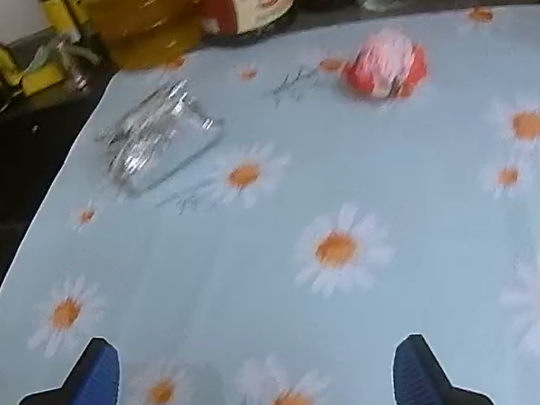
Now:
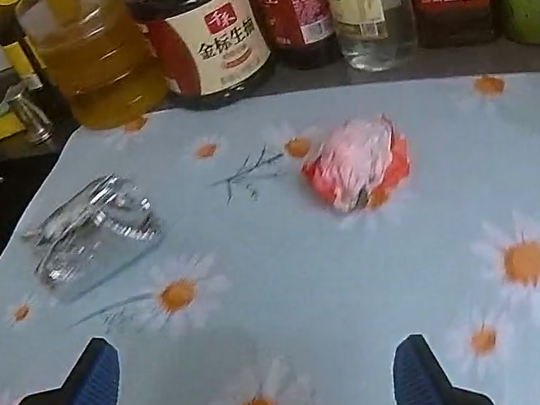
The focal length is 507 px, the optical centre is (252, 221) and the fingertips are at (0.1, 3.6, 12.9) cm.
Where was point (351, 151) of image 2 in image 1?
[385, 48]
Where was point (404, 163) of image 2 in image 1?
[423, 66]
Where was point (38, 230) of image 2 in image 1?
[111, 130]
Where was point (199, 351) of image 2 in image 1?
[271, 213]
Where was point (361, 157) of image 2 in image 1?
[393, 53]
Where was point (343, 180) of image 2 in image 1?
[380, 71]
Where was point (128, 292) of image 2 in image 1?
[196, 179]
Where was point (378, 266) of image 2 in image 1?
[414, 136]
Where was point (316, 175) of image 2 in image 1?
[357, 71]
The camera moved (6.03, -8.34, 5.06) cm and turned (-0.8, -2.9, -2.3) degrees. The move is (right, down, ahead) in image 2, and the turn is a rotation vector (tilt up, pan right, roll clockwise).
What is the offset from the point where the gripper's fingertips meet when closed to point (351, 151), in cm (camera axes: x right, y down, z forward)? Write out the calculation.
In image 1: (385, 48)
Lens distortion: too large to triangulate
Depth by eye: about 28.0 cm
Right of the camera = (x - centre x) * depth / focal length = (351 - 252) * 28.0 / 507 = 5.5 cm
Down from the camera = (y - centre y) * depth / focal length = (151 - 221) * 28.0 / 507 = -3.9 cm
From the fingertips = (right, down, depth) - fingertips = (5.5, -3.9, 28.0) - (0.1, 3.6, 12.9) = (5.4, -7.5, 15.1) cm
Between the fingers? no
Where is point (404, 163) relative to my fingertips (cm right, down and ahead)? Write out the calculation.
In image 1: (423, 66)
Lens distortion: too large to triangulate
Depth by eye: about 30.4 cm
Right of the camera: about 9.5 cm
Down from the camera: about -3.6 cm
From the fingertips = (right, down, depth) - fingertips = (9.5, -3.6, 30.4) - (0.1, 3.6, 12.9) = (9.4, -7.2, 17.5) cm
Between the fingers? no
